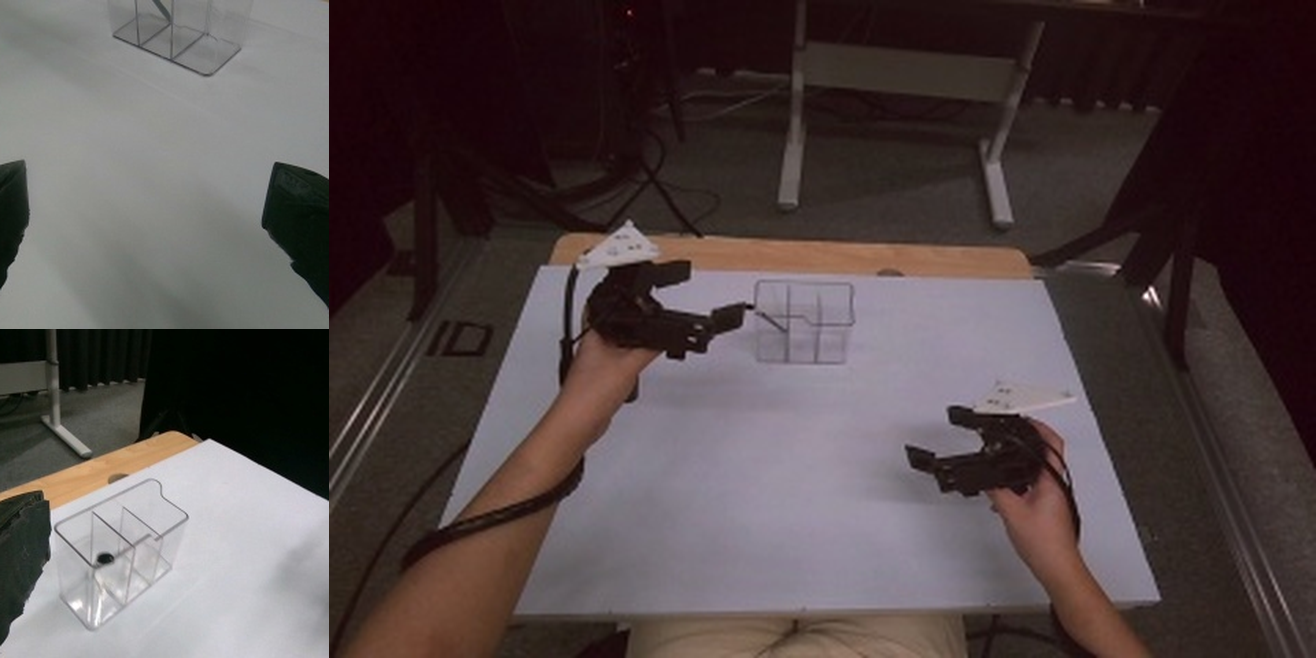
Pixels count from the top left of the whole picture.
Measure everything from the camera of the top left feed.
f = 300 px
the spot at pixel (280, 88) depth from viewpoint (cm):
26.9
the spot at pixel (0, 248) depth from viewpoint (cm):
6.9
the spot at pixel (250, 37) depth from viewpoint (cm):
31.4
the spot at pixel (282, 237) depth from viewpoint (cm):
9.1
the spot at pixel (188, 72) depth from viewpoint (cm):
28.4
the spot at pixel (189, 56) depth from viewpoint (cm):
27.5
